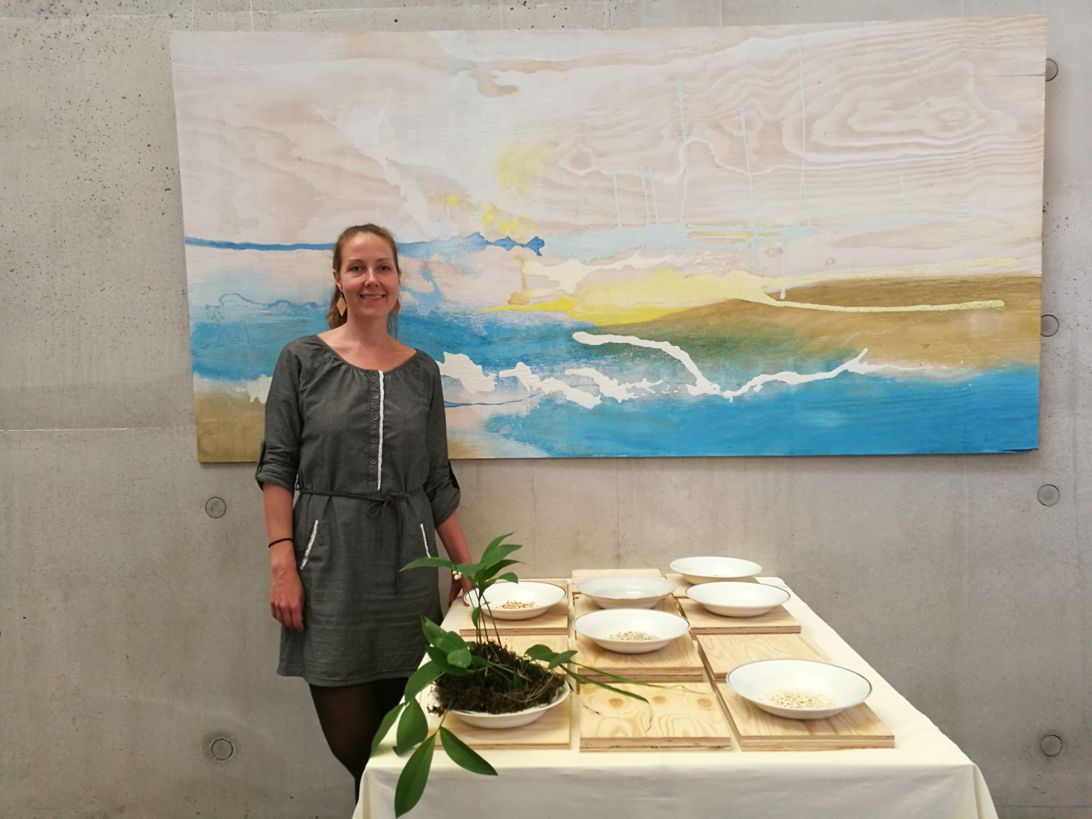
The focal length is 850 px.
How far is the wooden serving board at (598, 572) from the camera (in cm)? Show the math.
Edge pixels: (571, 576), (659, 570)
True size ≈ 22.8 cm
Apparent size = √((659 - 571)² + (576 - 570)²) = 88 px
Depth = focal length × true size / apparent size = 850 × 22.8 / 88 = 220.2 cm
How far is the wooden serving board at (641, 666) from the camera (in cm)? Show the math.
Edge pixels: (575, 661), (700, 657)
True size ≈ 23.8 cm
Apparent size = √((700 - 575)² + (661 - 657)²) = 125 px
Depth = focal length × true size / apparent size = 850 × 23.8 / 125 = 161.8 cm
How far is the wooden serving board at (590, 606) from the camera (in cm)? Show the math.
Edge pixels: (572, 606), (679, 604)
True size ≈ 24.2 cm
Apparent size = √((679 - 572)² + (606 - 604)²) = 107 px
Depth = focal length × true size / apparent size = 850 × 24.2 / 107 = 192.2 cm
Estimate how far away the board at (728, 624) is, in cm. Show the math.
Edge pixels: (683, 615), (800, 625)
True size ≈ 25.6 cm
Apparent size = √((800 - 683)² + (625 - 615)²) = 117 px
Depth = focal length × true size / apparent size = 850 × 25.6 / 117 = 186.0 cm
